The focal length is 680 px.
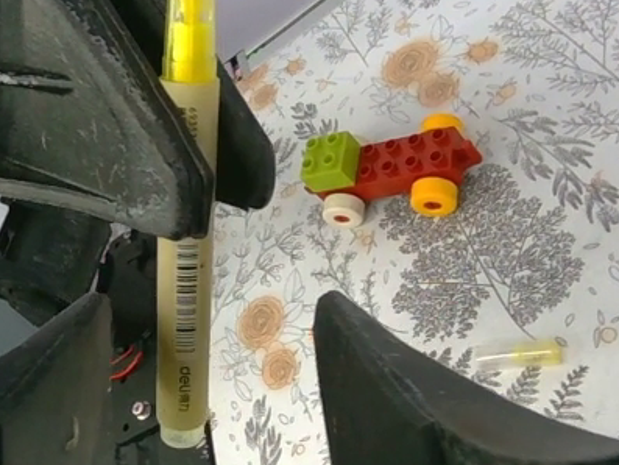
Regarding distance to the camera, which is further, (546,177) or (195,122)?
(546,177)

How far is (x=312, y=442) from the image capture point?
0.405 m

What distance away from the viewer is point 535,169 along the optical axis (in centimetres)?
41.4

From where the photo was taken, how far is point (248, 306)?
48.7 cm

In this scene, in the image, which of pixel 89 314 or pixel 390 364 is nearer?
pixel 390 364

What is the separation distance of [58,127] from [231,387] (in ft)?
1.157

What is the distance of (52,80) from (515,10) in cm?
42.2

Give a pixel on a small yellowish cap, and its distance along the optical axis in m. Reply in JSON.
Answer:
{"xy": [518, 353], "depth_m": 0.364}

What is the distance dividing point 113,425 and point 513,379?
0.939ft

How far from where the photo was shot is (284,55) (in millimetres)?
610

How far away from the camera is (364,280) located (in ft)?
1.451

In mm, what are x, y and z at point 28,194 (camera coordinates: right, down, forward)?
(-59, -8, 135)

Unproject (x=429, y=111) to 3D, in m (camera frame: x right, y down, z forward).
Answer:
(0.081, -0.084, 0.480)

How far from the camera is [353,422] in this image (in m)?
0.105

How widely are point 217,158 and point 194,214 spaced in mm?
13

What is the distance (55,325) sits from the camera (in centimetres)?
11.4

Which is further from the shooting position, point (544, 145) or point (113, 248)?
point (113, 248)

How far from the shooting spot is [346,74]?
55.0 centimetres
